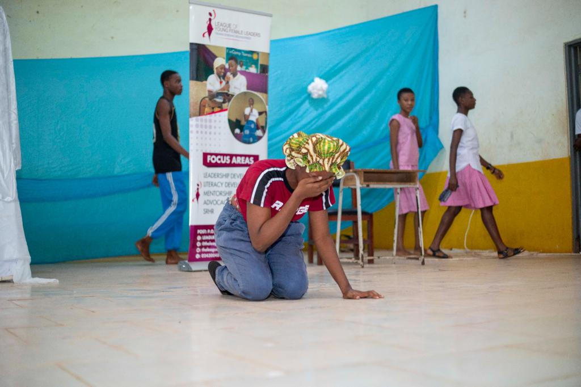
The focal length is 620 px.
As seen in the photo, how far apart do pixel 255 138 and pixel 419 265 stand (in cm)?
157

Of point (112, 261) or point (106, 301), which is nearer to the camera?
point (106, 301)

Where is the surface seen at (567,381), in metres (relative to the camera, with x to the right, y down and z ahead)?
(0.54, 0.37, 1.21)

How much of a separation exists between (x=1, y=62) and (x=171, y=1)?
12.5 feet

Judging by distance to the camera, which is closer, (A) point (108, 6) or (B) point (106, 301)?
(B) point (106, 301)

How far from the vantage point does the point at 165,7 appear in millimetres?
7184

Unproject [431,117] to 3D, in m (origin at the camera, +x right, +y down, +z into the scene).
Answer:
(1.52, -0.82, 6.67)

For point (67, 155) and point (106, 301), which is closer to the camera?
point (106, 301)

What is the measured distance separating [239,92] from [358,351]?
3429 mm

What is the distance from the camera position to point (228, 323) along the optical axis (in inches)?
76.3

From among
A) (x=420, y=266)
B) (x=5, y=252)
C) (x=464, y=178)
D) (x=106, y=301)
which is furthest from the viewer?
(x=464, y=178)

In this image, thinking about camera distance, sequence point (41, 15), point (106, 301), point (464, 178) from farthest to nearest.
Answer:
point (41, 15) > point (464, 178) > point (106, 301)

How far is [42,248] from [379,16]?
492 centimetres

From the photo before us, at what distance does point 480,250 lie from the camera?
627 cm

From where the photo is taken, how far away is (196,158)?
4.48 meters

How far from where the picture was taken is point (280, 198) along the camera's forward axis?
8.15ft

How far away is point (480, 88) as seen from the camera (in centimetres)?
641

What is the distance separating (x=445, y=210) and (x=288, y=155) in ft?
15.4

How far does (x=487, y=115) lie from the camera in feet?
20.7

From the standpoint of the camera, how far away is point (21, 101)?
5.45m

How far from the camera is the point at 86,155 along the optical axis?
5676 millimetres

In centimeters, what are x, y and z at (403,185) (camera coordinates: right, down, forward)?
(88, -6, 480)

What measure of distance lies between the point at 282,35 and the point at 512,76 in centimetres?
292
